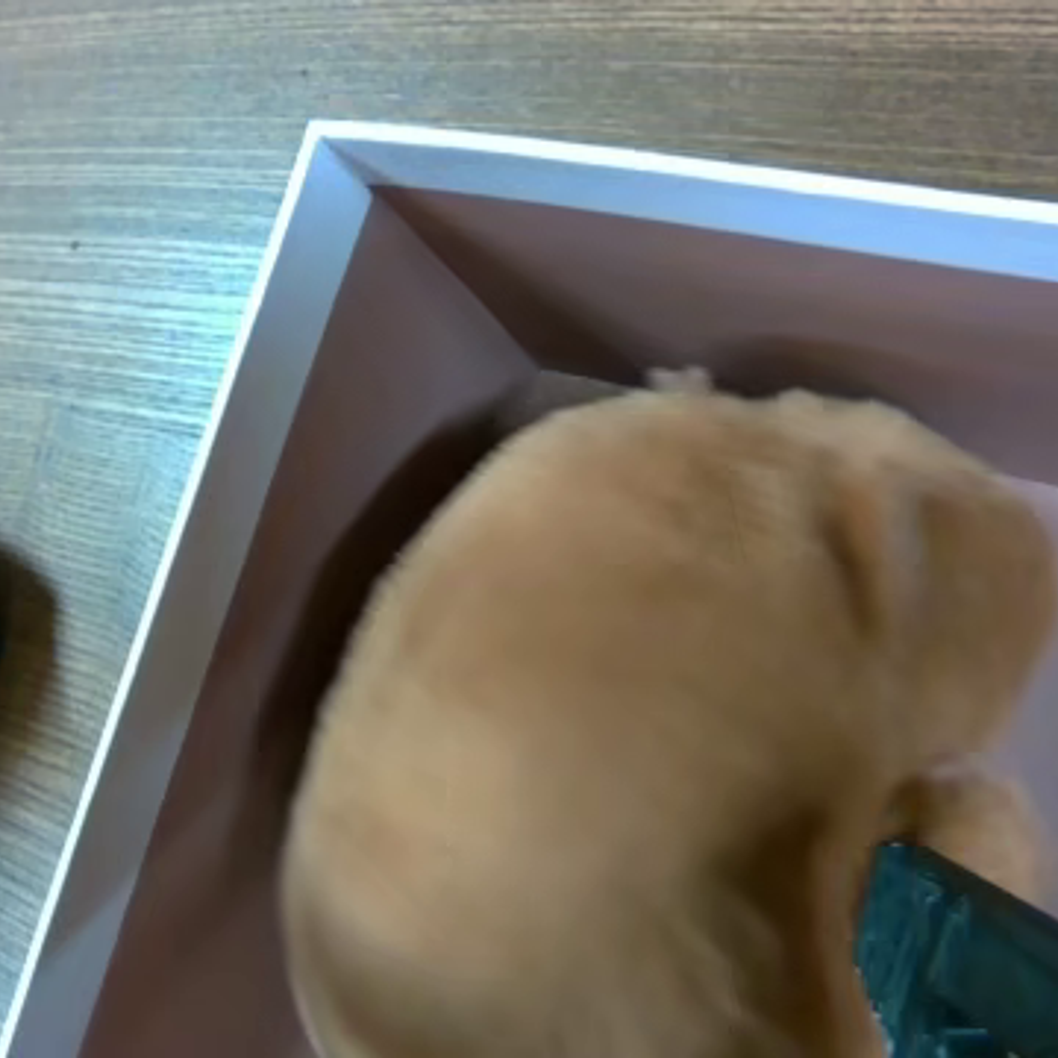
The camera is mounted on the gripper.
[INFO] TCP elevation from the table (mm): 88
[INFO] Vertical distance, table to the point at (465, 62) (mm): 0
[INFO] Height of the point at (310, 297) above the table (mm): 87
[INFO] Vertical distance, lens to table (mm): 180
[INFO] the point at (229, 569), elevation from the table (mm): 84
